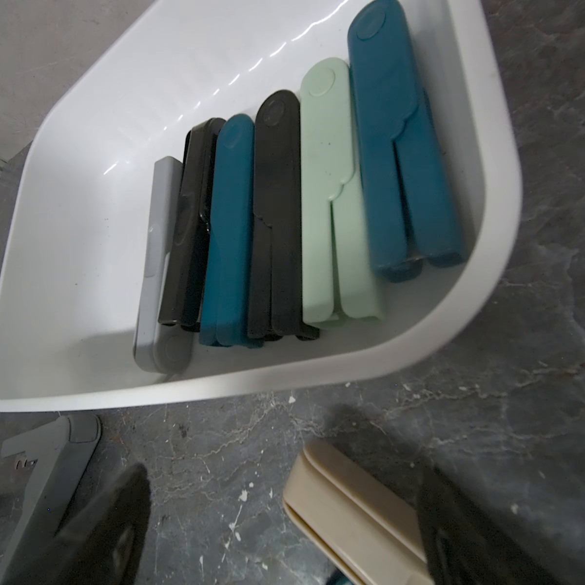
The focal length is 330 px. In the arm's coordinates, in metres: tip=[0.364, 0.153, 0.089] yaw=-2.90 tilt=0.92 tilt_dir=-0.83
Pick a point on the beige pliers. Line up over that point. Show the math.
Beige pliers: at (352, 516)
Going straight down, the gripper lands at: (374, 452)
Offset right in the picture ≈ -0.003 m
Offset up in the picture ≈ -0.020 m
Picture right, in the arm's axes = (cos(yaw), sin(yaw)) = (cos(-2.90), sin(-2.90)) = (-0.971, -0.239)
Picture up, in the arm's axes = (-sin(yaw), cos(yaw)) = (0.239, -0.971)
Move = offset right × picture right + offset up × picture up = -0.003 × (-0.971, -0.239) + (-0.020) × (0.239, -0.971) = (-0.002, 0.020) m
Goal = tip + move = (0.364, 0.153) + (-0.002, 0.020) = (0.362, 0.173) m
Length of the move = √((-0.002)² + 0.020²) = 0.02010 m
Already lined up (within 0.02 m)? 0.02010 ≥ 0.02, so no
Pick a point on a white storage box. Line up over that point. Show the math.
White storage box: at (493, 202)
Going straight down, the gripper lands at: (374, 452)
Offset right in the picture ≈ 0.061 m
Offset up in the picture ≈ 0.066 m
Picture right, in the arm's axes = (cos(yaw), sin(yaw)) = (cos(-2.90), sin(-2.90)) = (-0.971, -0.239)
Picture up, in the arm's axes = (-sin(yaw), cos(yaw)) = (0.239, -0.971)
Move = offset right × picture right + offset up × picture up = 0.061 × (-0.971, -0.239) + 0.066 × (0.239, -0.971) = (-0.043, -0.079) m
Goal = tip + move = (0.364, 0.153) + (-0.043, -0.079) = (0.321, 0.074) m
Length of the move = √((-0.043)² + (-0.079)²) = 0.090 m
Already lined up (within 0.02 m)? 0.090 ≥ 0.02, so no
